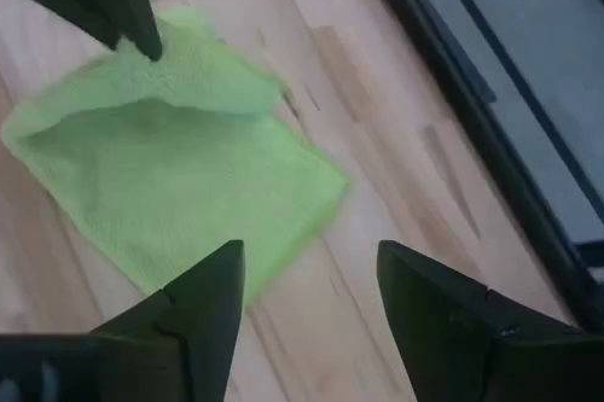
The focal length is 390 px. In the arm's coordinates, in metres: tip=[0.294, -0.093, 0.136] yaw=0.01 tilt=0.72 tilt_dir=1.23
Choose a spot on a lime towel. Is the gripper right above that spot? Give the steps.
Lime towel: pixel (154, 143)
Going straight down, the gripper lands at: (221, 285)
Offset right in the picture ≈ -0.050 m
Offset up in the picture ≈ 0.092 m
Picture right, in the arm's axes = (cos(yaw), sin(yaw)) = (cos(0.01), sin(0.01)) = (1.000, 0.010)
Picture up, in the arm's axes = (-sin(yaw), cos(yaw)) = (-0.010, 1.000)
Move = offset right × picture right + offset up × picture up = -0.050 × (1.000, 0.010) + 0.092 × (-0.010, 1.000) = (-0.051, 0.091) m
Goal = tip + move = (0.294, -0.093) + (-0.051, 0.091) = (0.243, -0.002) m
Length of the move = √((-0.051)² + 0.091²) = 0.104 m
Lined up (within 0.02 m)? 0.104 ≥ 0.02, so no
